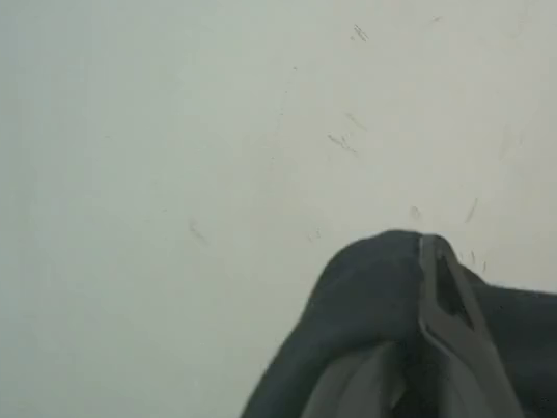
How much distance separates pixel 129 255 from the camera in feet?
1.615

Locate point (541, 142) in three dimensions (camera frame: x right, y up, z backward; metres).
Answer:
(0.259, 0.065, -0.469)

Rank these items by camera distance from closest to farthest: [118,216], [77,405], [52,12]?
1. [52,12]
2. [118,216]
3. [77,405]

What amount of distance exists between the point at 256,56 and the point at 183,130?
0.275 feet

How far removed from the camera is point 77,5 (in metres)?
0.407

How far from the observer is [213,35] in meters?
0.419

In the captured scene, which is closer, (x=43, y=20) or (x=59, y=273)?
(x=43, y=20)

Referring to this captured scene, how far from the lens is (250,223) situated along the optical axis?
486 mm

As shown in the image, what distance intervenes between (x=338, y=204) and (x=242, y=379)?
0.691 ft

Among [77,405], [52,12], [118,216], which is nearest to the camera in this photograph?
[52,12]

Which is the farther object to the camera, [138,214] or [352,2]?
[138,214]

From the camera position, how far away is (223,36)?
0.419m

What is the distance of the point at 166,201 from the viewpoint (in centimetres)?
47.2

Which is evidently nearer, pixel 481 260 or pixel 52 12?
pixel 52 12

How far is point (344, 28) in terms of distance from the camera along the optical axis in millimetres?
419

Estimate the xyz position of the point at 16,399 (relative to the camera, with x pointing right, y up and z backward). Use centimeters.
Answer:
(-22.9, -17.2, -54.7)

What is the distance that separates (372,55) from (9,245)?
1.081ft

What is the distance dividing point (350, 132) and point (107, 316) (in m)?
0.269

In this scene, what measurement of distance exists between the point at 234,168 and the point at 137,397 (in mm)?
254

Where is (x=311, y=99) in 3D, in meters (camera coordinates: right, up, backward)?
(0.027, 0.092, -0.441)

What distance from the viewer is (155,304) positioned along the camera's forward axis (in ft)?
1.692

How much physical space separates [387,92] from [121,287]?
287 mm

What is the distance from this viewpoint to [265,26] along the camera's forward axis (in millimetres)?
417
